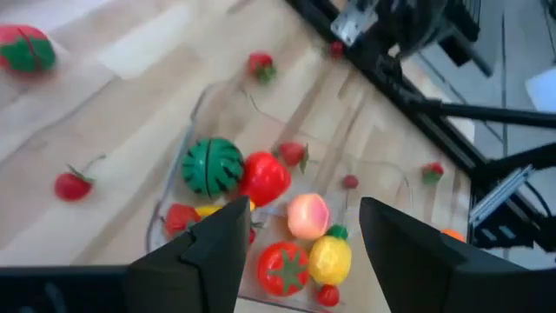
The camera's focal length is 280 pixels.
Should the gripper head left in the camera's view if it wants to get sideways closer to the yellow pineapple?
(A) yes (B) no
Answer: (B)
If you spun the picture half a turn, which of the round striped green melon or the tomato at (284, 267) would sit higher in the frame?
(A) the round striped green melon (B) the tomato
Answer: (B)
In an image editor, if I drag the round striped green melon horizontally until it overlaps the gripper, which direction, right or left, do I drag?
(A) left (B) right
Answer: (B)
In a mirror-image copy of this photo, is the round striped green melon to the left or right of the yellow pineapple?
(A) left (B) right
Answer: (B)
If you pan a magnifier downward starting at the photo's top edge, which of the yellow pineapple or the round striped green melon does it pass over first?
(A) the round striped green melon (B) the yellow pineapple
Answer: (A)
